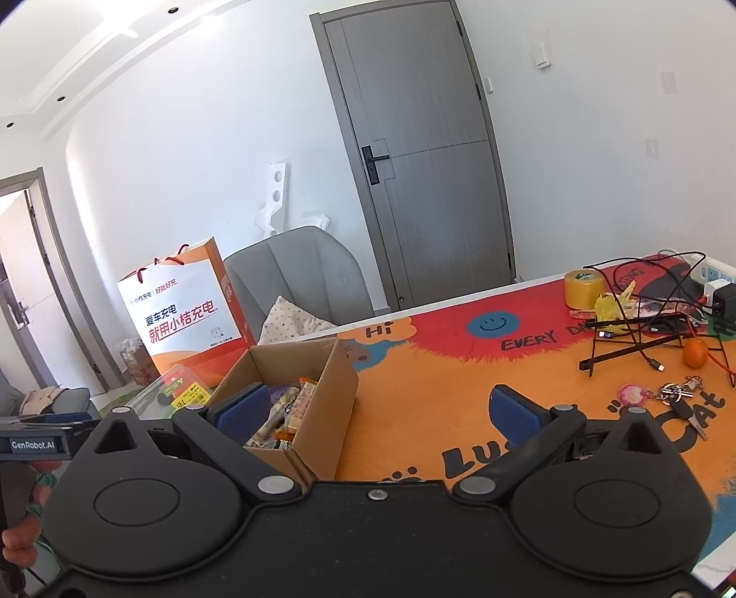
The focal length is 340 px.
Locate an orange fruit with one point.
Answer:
(694, 353)

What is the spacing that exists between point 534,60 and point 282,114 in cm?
140.0

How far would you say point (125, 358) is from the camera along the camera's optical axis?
218.3cm

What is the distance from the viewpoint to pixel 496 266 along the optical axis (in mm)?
2135

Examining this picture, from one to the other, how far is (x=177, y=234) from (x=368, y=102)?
148.5 centimetres

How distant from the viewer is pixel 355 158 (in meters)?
1.864

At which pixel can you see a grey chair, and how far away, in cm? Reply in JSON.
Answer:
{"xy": [299, 275], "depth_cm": 112.0}

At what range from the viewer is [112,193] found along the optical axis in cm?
184.7

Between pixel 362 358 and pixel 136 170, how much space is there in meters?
2.265

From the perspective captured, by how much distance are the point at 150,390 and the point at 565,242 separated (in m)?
1.515

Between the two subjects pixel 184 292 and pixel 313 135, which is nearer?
pixel 184 292

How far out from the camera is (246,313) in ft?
3.311

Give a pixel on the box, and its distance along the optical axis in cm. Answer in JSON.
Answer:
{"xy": [321, 414], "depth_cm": 35.7}

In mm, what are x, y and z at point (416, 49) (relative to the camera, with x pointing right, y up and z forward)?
(221, 1472, 1593)

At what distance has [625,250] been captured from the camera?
0.876 metres

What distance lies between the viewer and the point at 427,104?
5.694ft

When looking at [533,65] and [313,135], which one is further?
[313,135]

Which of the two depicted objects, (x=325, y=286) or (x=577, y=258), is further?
(x=577, y=258)

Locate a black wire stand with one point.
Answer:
[634,343]

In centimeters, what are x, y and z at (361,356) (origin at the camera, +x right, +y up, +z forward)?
(-2.9, -9.3, 59.7)

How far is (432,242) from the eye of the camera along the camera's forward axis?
6.799 ft
